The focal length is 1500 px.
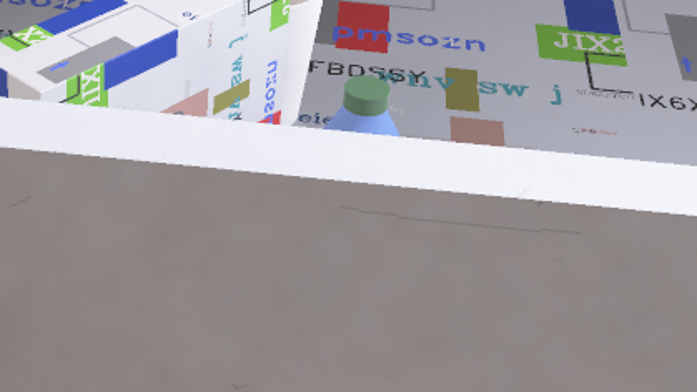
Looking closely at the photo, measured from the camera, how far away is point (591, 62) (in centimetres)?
129.6

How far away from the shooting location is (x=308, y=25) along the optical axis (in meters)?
1.11

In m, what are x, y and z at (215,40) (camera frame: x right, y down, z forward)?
(-0.087, -0.102, 0.985)

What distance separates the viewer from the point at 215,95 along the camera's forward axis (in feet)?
3.32

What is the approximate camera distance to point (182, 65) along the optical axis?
0.97m

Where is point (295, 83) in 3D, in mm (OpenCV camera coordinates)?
(-41, -86, 1143)

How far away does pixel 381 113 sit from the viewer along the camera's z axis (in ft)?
3.22

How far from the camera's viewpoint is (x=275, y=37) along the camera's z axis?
3.403ft

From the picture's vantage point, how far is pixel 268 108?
3.511 ft

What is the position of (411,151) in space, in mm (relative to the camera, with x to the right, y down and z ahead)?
(14, -10, 344)

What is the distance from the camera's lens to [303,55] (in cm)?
113.0

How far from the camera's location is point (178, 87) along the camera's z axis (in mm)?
976
